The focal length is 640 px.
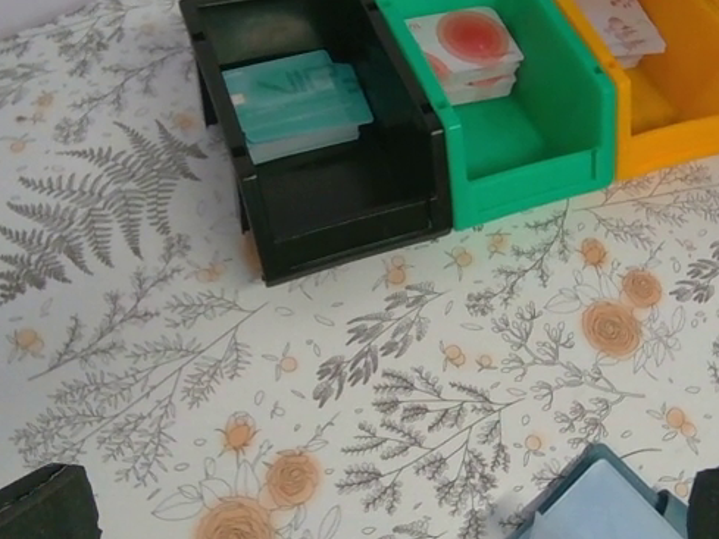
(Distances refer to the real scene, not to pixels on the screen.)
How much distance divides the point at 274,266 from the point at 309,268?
21 millimetres

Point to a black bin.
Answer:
(344, 200)

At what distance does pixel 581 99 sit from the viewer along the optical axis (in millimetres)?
415

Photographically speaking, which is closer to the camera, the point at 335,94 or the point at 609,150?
the point at 609,150

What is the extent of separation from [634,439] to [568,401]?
0.044 metres

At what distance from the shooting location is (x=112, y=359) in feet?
1.200

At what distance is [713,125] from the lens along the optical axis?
43.8 centimetres

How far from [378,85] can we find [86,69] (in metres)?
0.217

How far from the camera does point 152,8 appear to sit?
1.638 feet

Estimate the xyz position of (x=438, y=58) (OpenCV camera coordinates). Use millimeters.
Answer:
(56, -148, 445)

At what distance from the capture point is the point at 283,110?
430 millimetres

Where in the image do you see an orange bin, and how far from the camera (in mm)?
(697, 112), 473 mm

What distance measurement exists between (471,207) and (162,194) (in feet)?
0.657

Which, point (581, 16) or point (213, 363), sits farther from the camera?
point (581, 16)

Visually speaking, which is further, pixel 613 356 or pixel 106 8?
pixel 106 8

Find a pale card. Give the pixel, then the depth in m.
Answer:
[621, 24], 0.479 m

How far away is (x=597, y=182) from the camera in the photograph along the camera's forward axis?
1.377 feet

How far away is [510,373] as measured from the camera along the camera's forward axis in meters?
0.383

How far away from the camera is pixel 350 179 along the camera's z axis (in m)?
0.439

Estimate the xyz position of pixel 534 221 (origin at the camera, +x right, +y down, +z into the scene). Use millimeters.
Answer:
(122, -34, 438)

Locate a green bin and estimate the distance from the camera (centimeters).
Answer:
(550,112), 44.9 centimeters
